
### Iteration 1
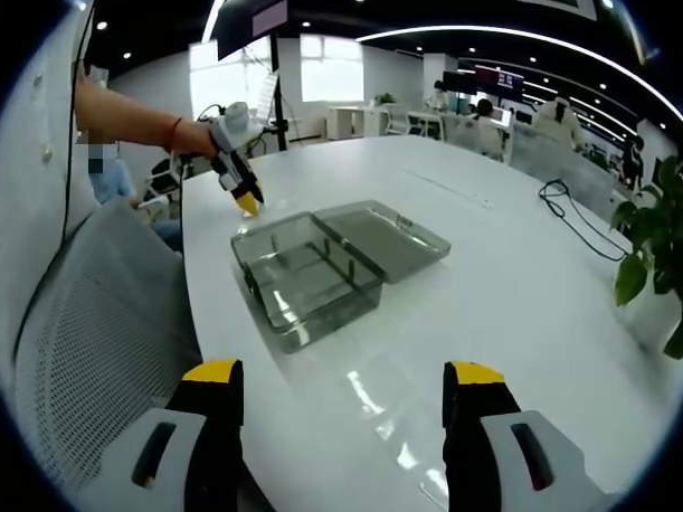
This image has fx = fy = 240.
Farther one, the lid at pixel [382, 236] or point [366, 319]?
the lid at pixel [382, 236]
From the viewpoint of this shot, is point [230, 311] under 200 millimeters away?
no
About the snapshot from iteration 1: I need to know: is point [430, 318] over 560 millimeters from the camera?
no
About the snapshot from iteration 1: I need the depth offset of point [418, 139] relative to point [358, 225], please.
757 millimeters

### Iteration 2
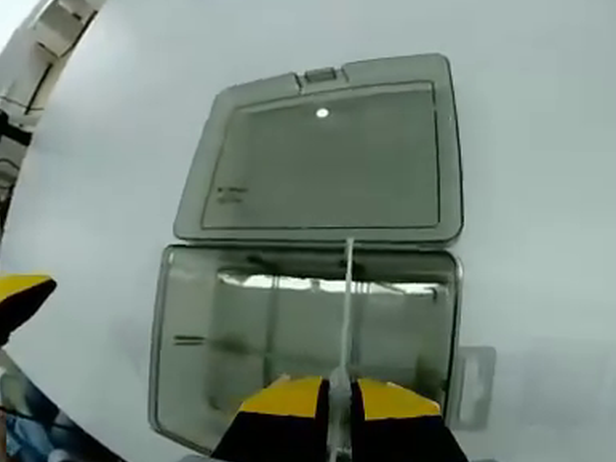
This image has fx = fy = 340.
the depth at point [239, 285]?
214 millimeters
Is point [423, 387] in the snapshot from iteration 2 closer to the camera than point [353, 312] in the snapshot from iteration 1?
yes

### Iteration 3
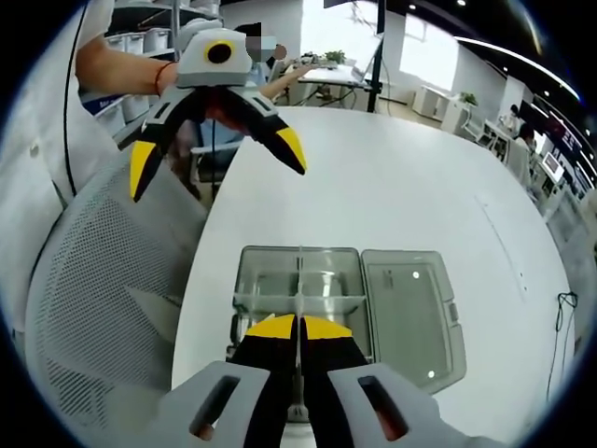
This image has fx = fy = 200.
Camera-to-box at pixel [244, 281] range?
179 millimeters
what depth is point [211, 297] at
198 millimeters
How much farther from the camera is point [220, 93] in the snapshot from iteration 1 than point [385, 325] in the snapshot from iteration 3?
3172 millimeters
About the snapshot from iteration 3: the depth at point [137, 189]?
103 millimeters

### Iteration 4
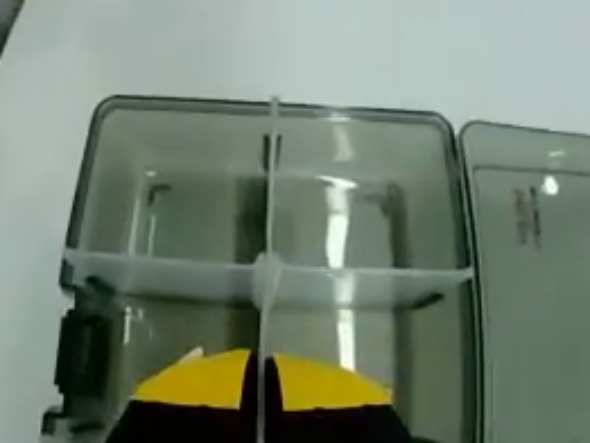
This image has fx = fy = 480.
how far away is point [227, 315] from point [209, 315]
6 millimeters
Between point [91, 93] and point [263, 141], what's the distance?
89 millimeters
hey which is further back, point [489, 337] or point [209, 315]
point [209, 315]
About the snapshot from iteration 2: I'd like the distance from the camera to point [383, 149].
175 millimeters
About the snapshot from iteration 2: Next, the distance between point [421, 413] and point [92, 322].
315 millimeters

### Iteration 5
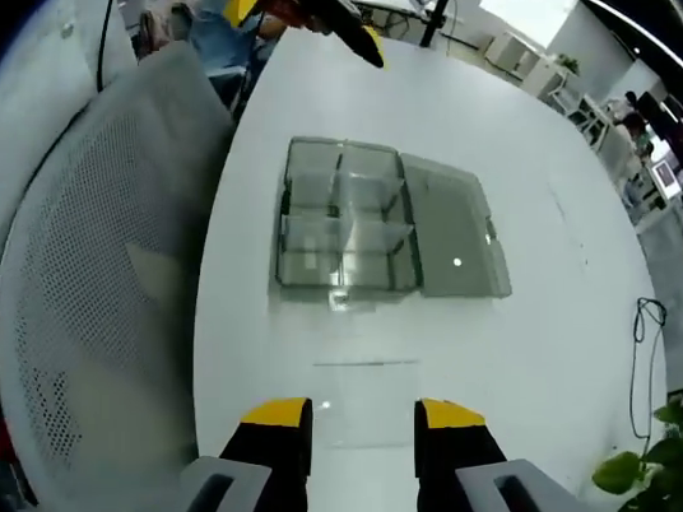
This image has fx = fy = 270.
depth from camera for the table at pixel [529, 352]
249 millimeters
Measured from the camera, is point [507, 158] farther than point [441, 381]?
yes
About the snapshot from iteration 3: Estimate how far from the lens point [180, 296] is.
211 millimeters
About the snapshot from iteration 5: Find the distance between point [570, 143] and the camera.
597 millimeters
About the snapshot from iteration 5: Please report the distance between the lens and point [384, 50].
538 millimeters
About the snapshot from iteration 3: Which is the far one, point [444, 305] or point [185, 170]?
point [185, 170]
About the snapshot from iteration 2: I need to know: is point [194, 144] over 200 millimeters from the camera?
yes
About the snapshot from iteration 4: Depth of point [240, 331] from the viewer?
164 millimeters
